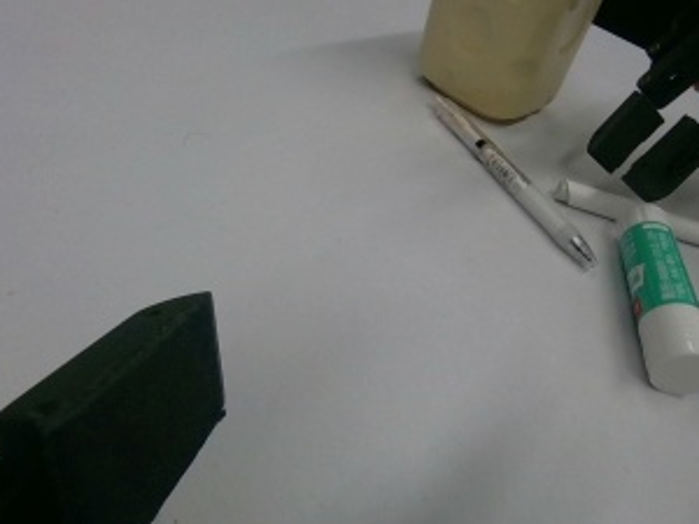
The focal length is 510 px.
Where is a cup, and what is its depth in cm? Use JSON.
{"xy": [504, 52], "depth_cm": 29.0}
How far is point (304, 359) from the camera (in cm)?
16.8
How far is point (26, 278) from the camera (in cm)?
16.3
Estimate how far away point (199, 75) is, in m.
0.27
